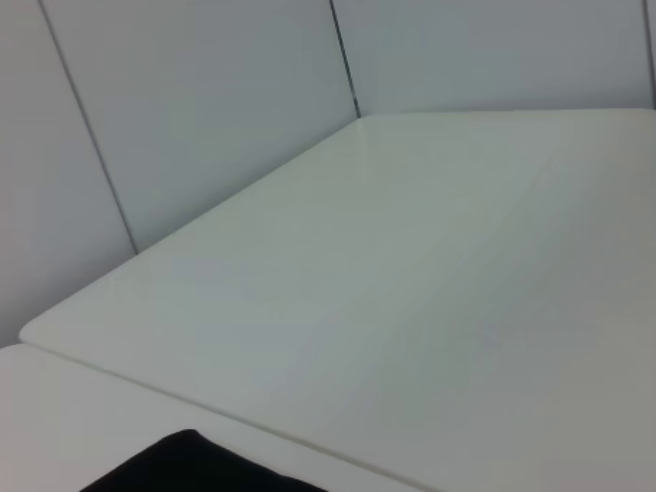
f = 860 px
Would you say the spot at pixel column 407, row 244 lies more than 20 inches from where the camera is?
Yep.

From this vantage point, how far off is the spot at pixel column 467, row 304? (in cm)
The camera is 68 centimeters from the spot at pixel column 467, row 304.

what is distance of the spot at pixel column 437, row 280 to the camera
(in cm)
Looks like 72 centimeters.

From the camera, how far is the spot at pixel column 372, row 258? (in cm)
79 centimeters, roughly.

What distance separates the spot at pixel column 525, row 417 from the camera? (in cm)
Depth: 54 centimeters.

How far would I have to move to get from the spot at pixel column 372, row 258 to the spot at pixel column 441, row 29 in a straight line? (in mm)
Approximately 388 millimeters.

